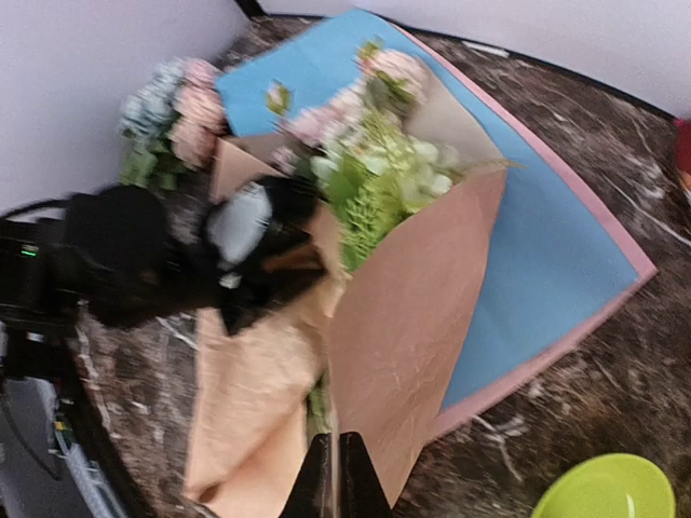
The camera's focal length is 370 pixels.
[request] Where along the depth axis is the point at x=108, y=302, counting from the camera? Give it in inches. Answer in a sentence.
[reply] The z-distance from the camera to the point at x=108, y=302 is 8.1 inches.
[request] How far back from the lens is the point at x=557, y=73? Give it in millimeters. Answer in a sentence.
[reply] The camera sees the point at x=557, y=73 at a depth of 343 millimeters.
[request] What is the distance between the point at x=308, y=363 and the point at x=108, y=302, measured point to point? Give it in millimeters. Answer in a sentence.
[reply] Measured point to point, the point at x=308, y=363 and the point at x=108, y=302 are 170 millimeters apart.
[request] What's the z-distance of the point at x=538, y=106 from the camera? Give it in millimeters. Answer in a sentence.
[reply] The point at x=538, y=106 lies at roughly 337 millimeters from the camera.
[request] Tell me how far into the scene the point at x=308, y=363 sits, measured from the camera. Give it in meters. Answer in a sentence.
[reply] From the viewpoint of this photo, the point at x=308, y=363 is 0.306 meters away.
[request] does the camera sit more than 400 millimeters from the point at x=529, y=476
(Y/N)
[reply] N
